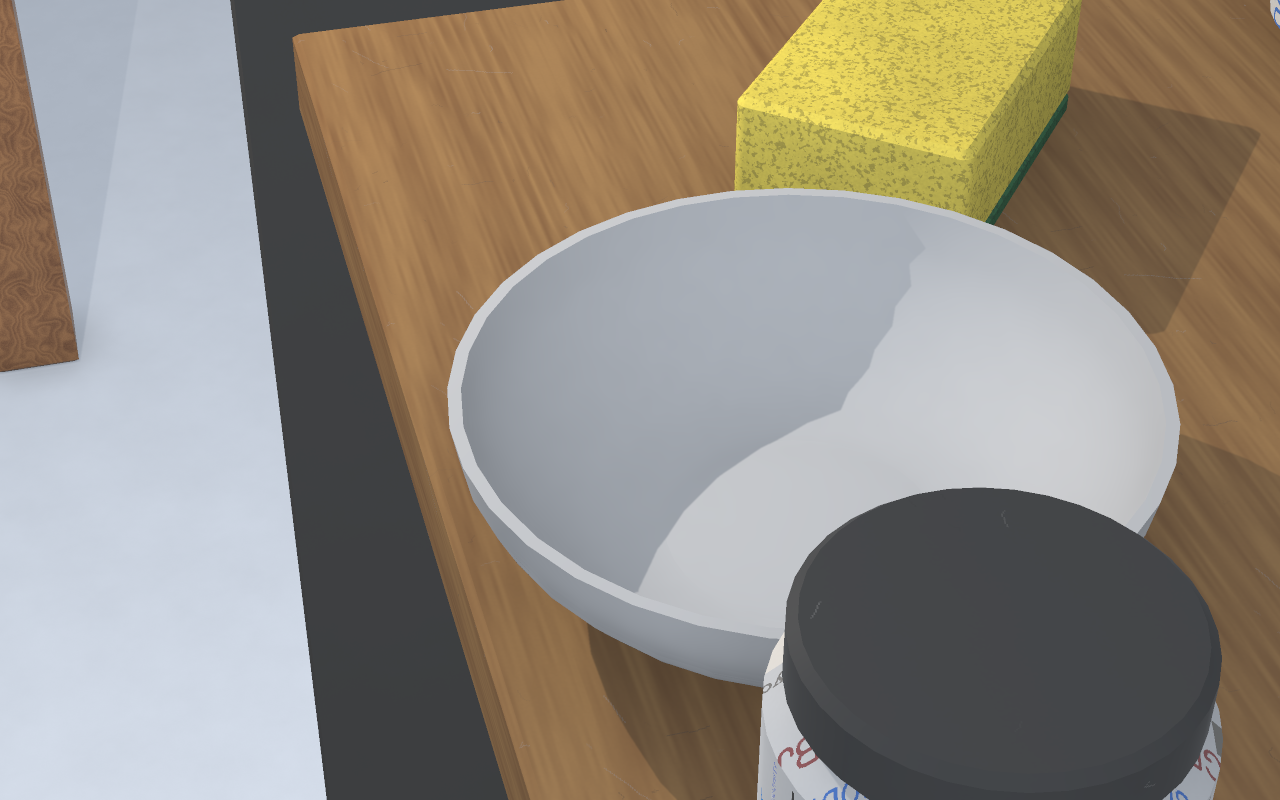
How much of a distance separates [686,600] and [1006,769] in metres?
0.170

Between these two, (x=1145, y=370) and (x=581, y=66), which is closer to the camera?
(x=1145, y=370)

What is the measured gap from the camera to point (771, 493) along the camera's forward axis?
53.2cm

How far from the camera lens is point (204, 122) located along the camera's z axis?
203.4 cm

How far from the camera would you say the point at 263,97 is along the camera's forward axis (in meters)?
0.825

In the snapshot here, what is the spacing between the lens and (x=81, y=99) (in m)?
2.065

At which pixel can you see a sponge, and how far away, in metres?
(911,100), 0.601 metres

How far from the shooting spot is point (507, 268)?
61.0 cm

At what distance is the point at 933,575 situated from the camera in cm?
37.2

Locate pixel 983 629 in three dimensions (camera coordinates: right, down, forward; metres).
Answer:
(0.055, 0.037, 0.362)

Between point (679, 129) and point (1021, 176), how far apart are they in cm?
10.1

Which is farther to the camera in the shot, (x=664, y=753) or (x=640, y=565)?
(x=640, y=565)

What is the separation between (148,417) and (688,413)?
1212 mm

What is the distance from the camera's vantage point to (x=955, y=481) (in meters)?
0.534

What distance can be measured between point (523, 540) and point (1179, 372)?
20.3 centimetres

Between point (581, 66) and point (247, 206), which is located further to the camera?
point (247, 206)

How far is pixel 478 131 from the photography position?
2.182 ft

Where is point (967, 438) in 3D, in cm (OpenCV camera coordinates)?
(7.8, 0.9, 54.2)
